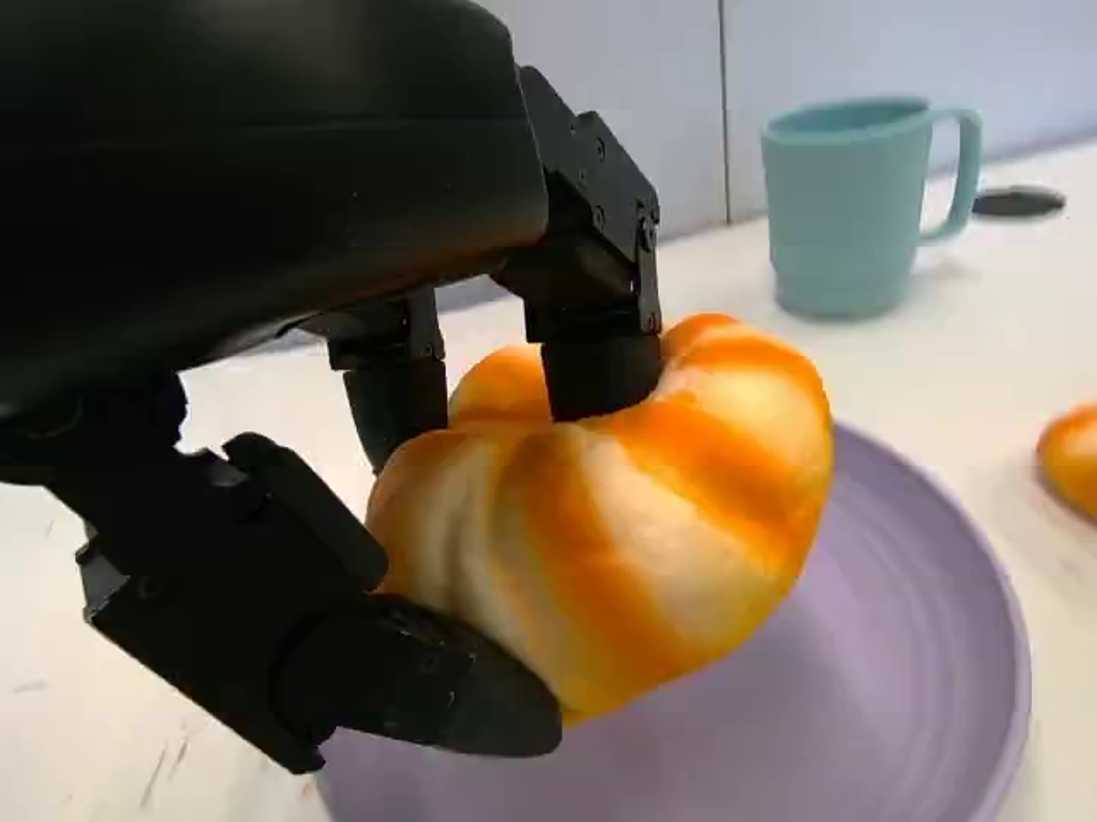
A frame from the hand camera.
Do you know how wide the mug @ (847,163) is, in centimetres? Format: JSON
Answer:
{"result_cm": 10.4}
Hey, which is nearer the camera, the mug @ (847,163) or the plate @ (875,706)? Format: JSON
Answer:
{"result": "plate"}
